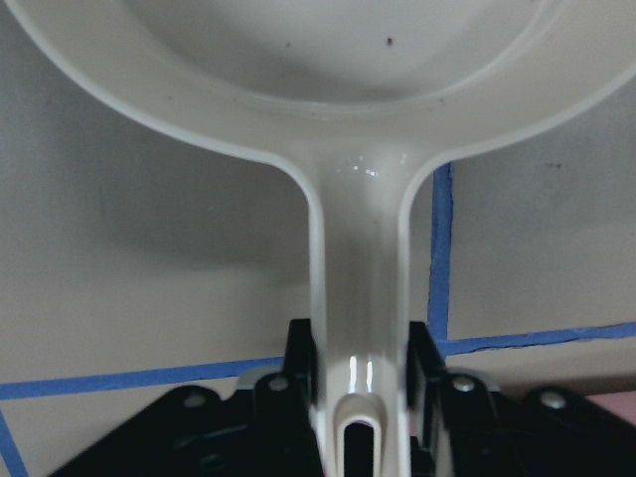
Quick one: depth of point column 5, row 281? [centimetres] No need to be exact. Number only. 21
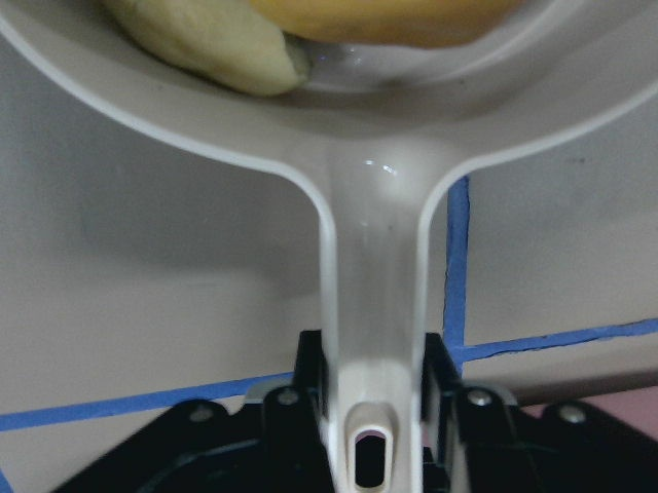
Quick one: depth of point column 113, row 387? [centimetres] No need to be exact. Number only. 22
